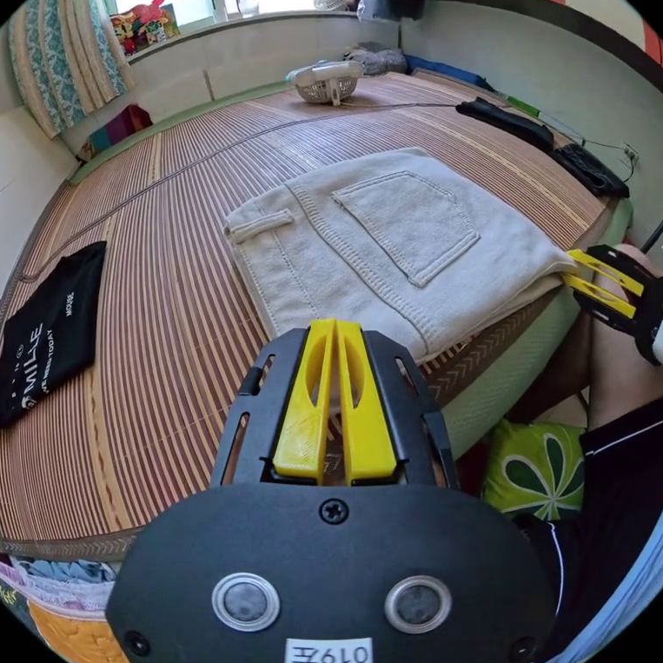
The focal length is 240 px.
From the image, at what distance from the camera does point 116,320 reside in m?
0.35

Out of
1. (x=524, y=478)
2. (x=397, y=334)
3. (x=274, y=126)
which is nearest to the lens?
(x=397, y=334)

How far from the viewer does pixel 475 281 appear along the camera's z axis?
0.914 ft

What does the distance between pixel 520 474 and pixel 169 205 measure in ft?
3.33

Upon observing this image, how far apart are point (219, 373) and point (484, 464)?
526mm

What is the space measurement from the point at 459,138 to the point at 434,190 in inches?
21.03

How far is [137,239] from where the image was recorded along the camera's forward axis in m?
0.45

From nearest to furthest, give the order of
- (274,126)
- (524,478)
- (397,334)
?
(397,334) → (524,478) → (274,126)

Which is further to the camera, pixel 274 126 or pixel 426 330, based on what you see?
pixel 274 126

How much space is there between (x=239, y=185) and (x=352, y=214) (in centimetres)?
34.1

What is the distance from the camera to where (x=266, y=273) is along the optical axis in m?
0.27

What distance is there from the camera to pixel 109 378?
0.973ft

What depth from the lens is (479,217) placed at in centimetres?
33.8

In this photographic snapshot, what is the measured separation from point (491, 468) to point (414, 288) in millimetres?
412

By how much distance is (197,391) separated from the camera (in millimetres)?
290

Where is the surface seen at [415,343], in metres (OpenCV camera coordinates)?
(0.087, 0.013, 0.245)

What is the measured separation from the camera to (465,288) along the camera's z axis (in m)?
0.27

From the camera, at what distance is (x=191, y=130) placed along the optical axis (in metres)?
0.83

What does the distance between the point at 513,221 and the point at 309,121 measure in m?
0.77

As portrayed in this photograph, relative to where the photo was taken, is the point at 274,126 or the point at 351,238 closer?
the point at 351,238

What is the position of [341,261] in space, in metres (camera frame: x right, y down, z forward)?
(0.012, -0.087, 0.297)

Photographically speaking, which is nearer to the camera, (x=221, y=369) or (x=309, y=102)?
(x=221, y=369)

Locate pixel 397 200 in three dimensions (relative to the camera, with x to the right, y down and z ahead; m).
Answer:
(0.104, -0.204, 0.343)
